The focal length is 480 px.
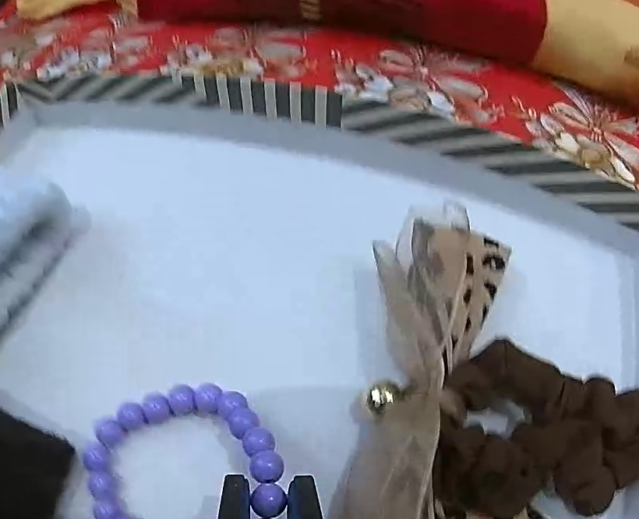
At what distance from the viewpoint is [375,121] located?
0.195m

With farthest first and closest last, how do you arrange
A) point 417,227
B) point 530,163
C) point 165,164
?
point 165,164, point 530,163, point 417,227

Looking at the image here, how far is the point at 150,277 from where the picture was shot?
179 millimetres

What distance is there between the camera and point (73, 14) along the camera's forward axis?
34.7 centimetres

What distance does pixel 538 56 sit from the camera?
10.27 inches

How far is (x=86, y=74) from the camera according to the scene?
0.695 ft

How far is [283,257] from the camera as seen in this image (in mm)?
184

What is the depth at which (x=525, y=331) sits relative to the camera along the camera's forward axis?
0.550 ft

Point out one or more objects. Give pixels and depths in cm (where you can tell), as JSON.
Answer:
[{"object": "bell", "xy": [381, 397], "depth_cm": 14.2}, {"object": "purple bead bracelet", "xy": [167, 464]}, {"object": "brown scrunchie", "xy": [557, 448], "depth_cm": 12.5}]

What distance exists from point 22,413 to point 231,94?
0.518ft

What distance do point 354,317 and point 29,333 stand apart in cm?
12.7

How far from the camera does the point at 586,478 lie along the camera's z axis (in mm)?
119

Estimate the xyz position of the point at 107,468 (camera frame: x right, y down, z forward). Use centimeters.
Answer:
(-6.8, 6.5, 13.3)

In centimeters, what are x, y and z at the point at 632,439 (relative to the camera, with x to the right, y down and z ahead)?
(10.2, 4.9, 12.2)

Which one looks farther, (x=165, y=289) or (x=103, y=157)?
(x=103, y=157)

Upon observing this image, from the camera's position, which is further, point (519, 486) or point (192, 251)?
point (192, 251)

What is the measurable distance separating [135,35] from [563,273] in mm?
309

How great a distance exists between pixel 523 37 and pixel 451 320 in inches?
8.31
